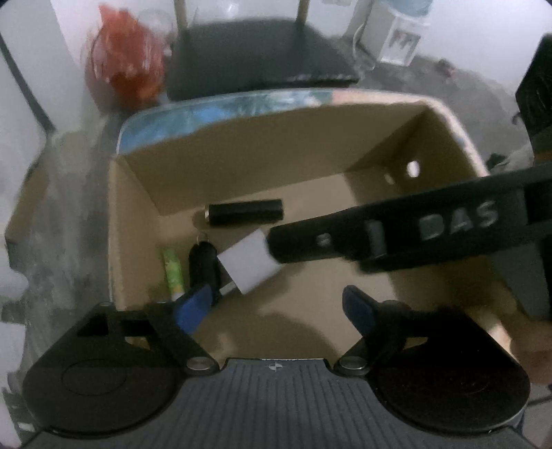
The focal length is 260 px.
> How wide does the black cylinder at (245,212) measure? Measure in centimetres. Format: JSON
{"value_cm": 2.4}
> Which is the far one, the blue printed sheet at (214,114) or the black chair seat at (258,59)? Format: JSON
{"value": "black chair seat"}
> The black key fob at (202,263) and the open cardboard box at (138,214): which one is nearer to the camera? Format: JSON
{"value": "open cardboard box"}
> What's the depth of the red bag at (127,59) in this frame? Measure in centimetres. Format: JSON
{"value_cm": 64.9}
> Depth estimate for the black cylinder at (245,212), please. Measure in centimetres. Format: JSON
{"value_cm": 25.0}
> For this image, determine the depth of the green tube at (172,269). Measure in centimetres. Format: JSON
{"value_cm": 22.4}
